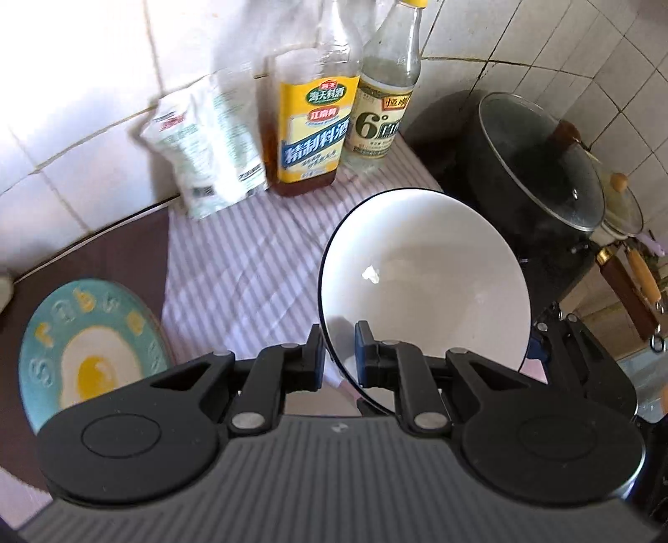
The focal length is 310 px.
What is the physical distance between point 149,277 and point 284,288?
15.4 centimetres

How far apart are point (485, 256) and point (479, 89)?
42.6 cm

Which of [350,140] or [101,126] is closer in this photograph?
[101,126]

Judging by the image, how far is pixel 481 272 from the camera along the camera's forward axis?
17.2cm

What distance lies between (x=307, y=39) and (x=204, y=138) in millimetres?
134

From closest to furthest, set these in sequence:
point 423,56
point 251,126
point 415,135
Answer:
point 251,126, point 423,56, point 415,135

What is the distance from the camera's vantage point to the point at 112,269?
0.967 feet

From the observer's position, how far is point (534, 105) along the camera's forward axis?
39.0 centimetres

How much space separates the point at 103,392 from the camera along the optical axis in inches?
8.78

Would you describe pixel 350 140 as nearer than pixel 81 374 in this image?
No

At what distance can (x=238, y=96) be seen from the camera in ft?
0.87

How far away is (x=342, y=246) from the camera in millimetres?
170

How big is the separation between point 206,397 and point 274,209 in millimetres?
304

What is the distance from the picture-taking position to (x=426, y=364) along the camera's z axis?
0.08m

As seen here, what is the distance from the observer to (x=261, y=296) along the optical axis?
1.037 ft

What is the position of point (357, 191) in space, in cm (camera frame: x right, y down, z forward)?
(2.7, -8.3, 38.1)

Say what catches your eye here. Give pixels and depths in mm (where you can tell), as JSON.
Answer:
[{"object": "glass lid", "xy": [543, 163]}, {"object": "striped cloth", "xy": [242, 267], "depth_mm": 325}, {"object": "fried-egg design", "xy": [90, 351], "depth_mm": 234}, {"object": "clear vinegar bottle", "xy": [382, 113]}, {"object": "yellow-labelled bottle", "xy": [311, 138], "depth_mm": 286}, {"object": "white packet", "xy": [209, 142], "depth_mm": 269}]

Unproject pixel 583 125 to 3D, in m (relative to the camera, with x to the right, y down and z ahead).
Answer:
(0.782, -0.422, 0.684)
